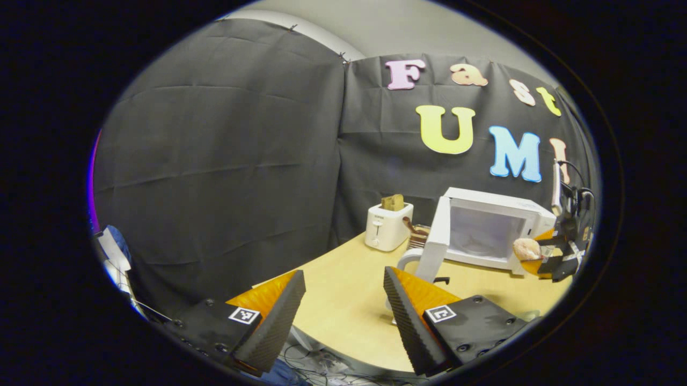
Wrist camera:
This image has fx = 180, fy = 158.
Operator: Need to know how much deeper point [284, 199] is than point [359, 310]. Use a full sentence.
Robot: The difference in camera distance, point [284, 199] minus point [359, 310], is 47.7 centimeters.
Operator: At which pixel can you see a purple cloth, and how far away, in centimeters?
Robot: I'd need a view that shows the purple cloth, and this one doesn't.
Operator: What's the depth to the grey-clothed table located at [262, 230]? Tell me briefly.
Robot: I can't see the grey-clothed table here.
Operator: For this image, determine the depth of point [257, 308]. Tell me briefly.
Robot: In camera coordinates, point [257, 308] has a depth of 7.0 centimeters.
